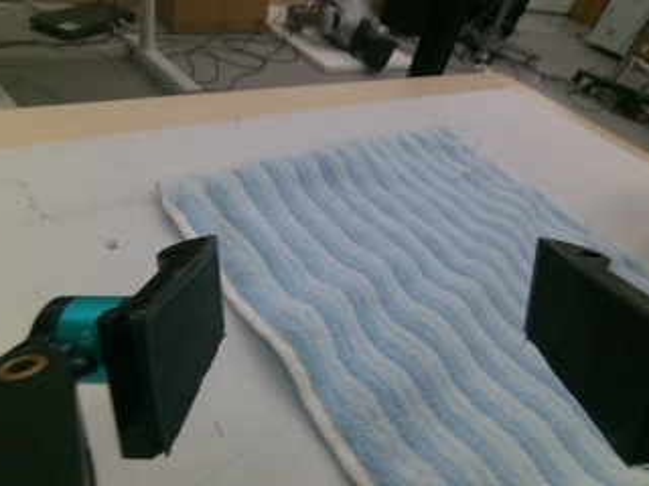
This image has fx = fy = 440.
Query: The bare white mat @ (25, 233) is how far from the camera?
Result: 0.196m
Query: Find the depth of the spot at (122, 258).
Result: 0.199m
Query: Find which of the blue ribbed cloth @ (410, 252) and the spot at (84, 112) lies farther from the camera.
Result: the spot at (84, 112)
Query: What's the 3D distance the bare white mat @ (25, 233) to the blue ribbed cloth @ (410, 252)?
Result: 0.190m
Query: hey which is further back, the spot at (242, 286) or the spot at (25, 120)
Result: the spot at (25, 120)
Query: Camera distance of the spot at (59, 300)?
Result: 0.080m
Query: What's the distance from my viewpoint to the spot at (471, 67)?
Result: 2.863m
